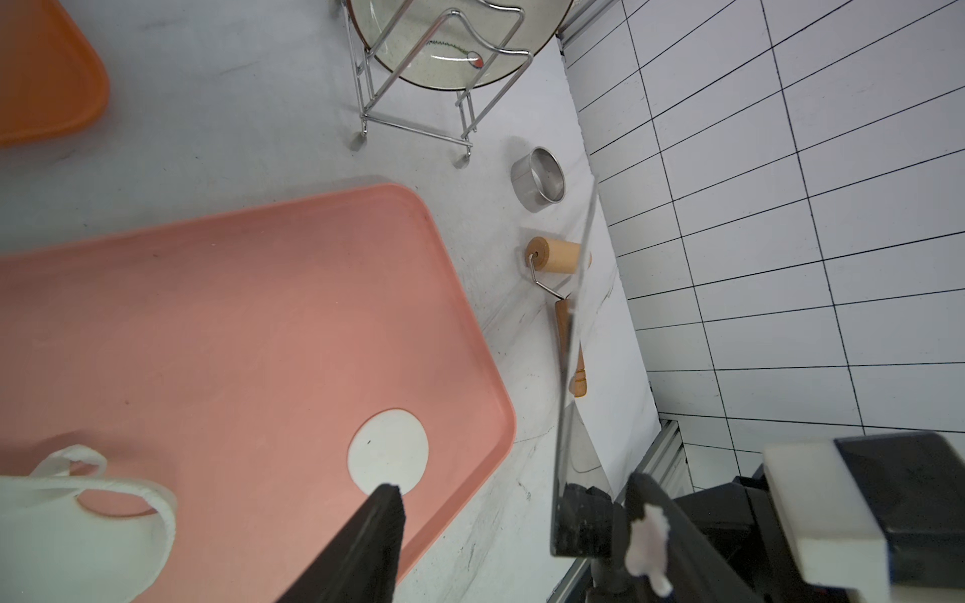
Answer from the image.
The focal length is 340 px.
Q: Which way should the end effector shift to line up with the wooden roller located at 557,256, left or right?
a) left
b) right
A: b
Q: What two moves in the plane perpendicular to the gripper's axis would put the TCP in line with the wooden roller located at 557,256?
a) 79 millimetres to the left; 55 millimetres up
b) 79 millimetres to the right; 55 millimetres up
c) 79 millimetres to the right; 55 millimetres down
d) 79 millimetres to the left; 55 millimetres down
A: c
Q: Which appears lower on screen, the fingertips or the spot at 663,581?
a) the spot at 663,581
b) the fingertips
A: a
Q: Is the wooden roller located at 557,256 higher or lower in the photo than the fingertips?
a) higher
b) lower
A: a
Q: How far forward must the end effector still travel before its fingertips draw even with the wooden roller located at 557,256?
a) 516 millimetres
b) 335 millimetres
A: b
